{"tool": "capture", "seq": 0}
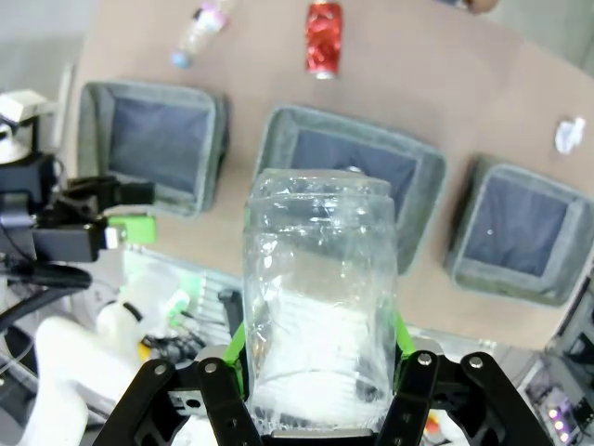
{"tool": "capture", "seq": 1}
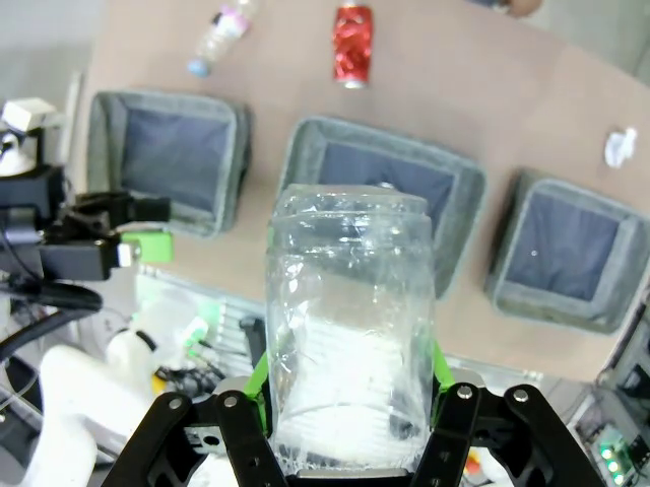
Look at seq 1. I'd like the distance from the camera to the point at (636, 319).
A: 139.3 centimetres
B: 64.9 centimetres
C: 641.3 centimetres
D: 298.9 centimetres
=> A: 139.3 centimetres
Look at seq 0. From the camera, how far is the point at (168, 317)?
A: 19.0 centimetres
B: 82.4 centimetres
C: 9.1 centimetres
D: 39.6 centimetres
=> B: 82.4 centimetres
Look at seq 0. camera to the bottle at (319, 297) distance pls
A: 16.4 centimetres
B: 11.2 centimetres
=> B: 11.2 centimetres
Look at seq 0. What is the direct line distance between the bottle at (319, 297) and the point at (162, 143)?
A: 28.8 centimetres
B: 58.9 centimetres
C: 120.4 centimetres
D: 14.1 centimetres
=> B: 58.9 centimetres
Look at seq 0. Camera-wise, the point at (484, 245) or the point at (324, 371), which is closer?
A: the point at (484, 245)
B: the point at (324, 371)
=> B: the point at (324, 371)
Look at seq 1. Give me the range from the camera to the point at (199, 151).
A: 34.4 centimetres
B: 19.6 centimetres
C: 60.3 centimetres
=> C: 60.3 centimetres
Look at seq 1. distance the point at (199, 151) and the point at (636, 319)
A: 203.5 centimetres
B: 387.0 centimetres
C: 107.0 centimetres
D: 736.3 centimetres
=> A: 203.5 centimetres
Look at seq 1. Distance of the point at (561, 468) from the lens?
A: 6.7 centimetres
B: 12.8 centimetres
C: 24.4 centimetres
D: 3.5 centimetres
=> A: 6.7 centimetres
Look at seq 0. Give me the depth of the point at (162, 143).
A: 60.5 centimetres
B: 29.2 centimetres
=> A: 60.5 centimetres
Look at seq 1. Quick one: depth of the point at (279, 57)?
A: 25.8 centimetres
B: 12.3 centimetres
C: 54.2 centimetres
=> C: 54.2 centimetres
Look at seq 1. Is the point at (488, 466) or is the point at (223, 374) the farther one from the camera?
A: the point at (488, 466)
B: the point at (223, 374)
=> B: the point at (223, 374)
